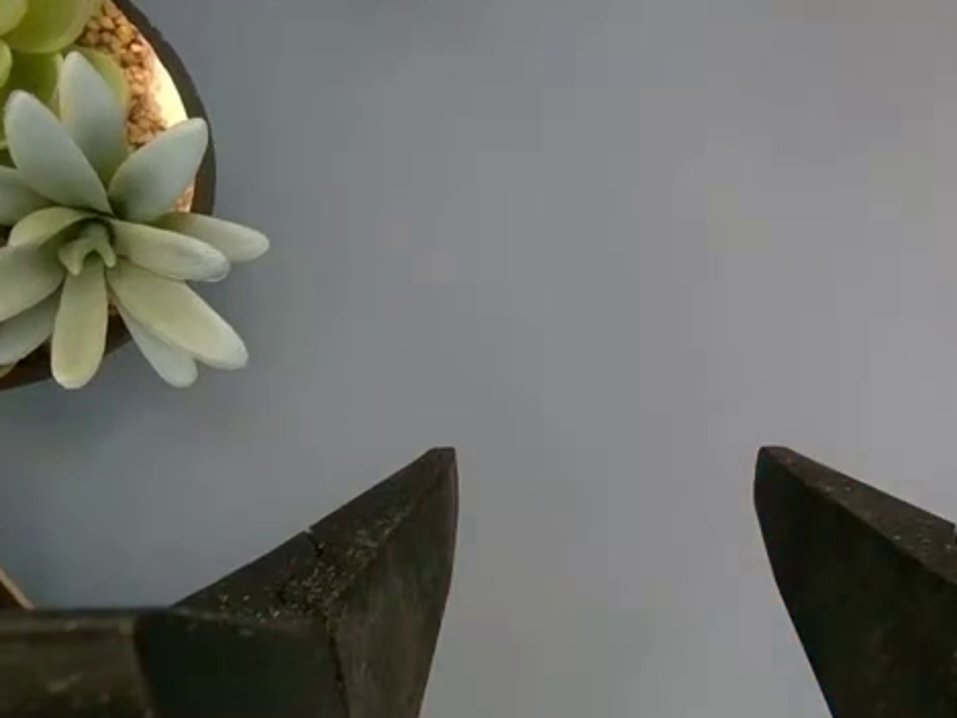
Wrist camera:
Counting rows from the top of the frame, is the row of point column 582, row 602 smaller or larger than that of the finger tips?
larger
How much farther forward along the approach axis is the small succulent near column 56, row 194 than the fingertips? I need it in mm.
approx. 25 millimeters
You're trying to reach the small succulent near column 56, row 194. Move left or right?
left
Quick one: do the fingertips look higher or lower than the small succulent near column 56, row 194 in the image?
lower
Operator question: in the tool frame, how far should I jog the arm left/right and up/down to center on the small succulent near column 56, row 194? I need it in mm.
left by 100 millimeters; up by 44 millimeters
